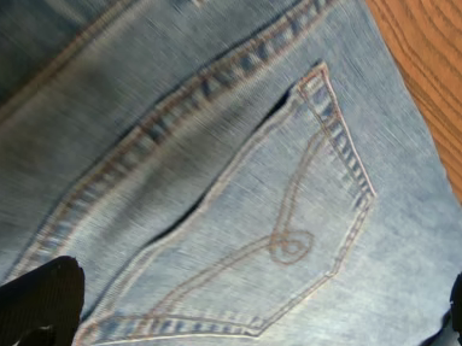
1. If the image were mirrored left to right before planning, on which side, right or left, would the denim near <155, 123> appear? Format: JSON
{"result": "right"}
2. If a waterline drawn on the image rose steadily from its bottom edge, which of the back pocket near <257, 248> or the denim near <155, 123> would it reach last? Format: JSON
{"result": "the denim"}
3. To place a cup beside the back pocket near <257, 248> on the side away from the denim near <155, 123>, should it go right or left of the back pocket near <257, 248> in the image? Format: JSON
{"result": "right"}
